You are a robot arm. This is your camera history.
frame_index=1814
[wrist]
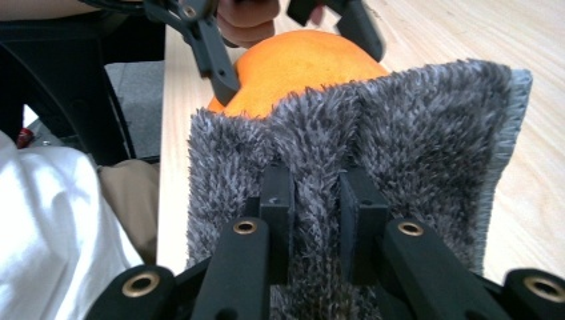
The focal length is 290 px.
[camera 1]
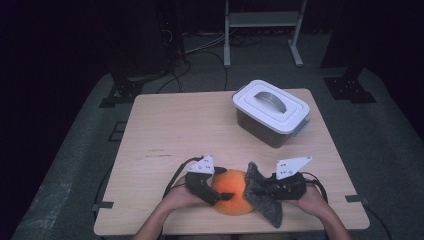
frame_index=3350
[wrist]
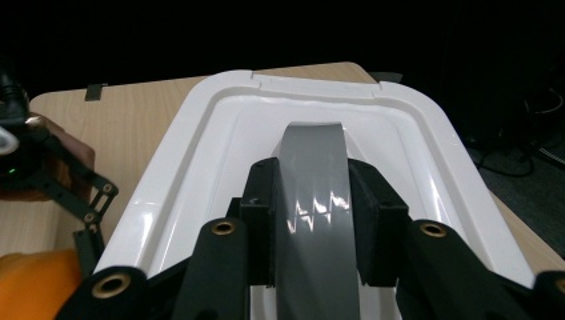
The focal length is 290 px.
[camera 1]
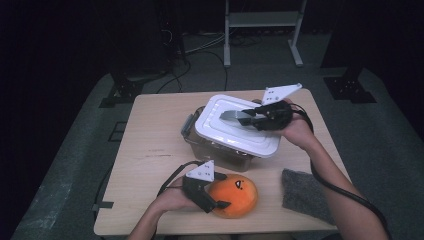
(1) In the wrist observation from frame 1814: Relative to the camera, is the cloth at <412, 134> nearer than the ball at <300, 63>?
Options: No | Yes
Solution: Yes
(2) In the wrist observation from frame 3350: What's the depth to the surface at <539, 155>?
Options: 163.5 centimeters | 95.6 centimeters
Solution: 163.5 centimeters
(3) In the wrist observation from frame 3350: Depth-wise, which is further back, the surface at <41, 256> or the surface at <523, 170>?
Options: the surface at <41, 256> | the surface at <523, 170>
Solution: the surface at <523, 170>
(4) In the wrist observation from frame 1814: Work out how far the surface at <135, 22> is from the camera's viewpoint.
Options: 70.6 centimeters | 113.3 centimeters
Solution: 113.3 centimeters
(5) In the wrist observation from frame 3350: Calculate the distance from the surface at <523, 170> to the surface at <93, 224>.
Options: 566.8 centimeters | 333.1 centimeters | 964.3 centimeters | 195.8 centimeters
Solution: 195.8 centimeters
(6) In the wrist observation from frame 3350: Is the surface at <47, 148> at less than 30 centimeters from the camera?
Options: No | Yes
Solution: Yes
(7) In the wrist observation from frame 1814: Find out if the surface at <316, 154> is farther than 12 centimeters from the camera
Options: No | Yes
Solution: No
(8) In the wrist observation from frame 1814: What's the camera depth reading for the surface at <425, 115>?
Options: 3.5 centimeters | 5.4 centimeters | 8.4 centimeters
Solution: 8.4 centimeters
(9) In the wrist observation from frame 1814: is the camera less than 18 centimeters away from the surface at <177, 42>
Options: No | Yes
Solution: No
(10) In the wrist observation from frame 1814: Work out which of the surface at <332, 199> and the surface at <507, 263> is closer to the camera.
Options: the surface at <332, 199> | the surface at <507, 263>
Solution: the surface at <332, 199>
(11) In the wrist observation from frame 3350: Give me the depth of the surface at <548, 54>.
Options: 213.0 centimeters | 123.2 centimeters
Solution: 123.2 centimeters
